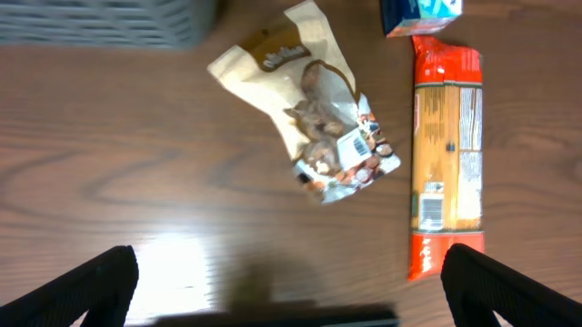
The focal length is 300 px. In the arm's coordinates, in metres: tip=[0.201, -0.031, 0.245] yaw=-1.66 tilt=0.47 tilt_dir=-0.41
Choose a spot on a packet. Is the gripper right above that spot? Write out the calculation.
Packet: pixel (284, 71)
Where the gripper would land: (254, 193)
Error right in the picture: about 0.028 m
Error up in the picture: about 0.134 m
Picture right, in the arm's axes = (cos(yaw), sin(yaw)) = (cos(-1.66), sin(-1.66)) = (-0.089, -0.996)
Picture up, in the arm's axes = (-sin(yaw), cos(yaw)) = (0.996, -0.089)
Move = error right * picture right + error up * picture up = 0.028 * (-0.089, -0.996) + 0.134 * (0.996, -0.089) = (0.131, -0.040) m
New position = tip + move = (0.201, -0.031) + (0.131, -0.040) = (0.332, -0.071) m
Length of the move = sqrt(0.131^2 + (-0.040)^2) = 0.137 m
Lined up (within 0.02 m)? 0.137 >= 0.02, so no
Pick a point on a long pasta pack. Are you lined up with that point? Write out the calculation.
Long pasta pack: pixel (447, 154)
Where the gripper would land: (254, 193)
Error right in the picture: about 0.230 m
Error up in the picture: about 0.049 m
Picture right, in the arm's axes = (cos(yaw), sin(yaw)) = (cos(-1.66), sin(-1.66)) = (-0.089, -0.996)
Picture up, in the arm's axes = (-sin(yaw), cos(yaw)) = (0.996, -0.089)
Move = error right * picture right + error up * picture up = 0.230 * (-0.089, -0.996) + 0.049 * (0.996, -0.089) = (0.028, -0.233) m
New position = tip + move = (0.201, -0.031) + (0.028, -0.233) = (0.229, -0.264) m
Length of the move = sqrt(0.028^2 + (-0.233)^2) = 0.235 m
Lined up (within 0.02 m)? 0.235 >= 0.02, so no
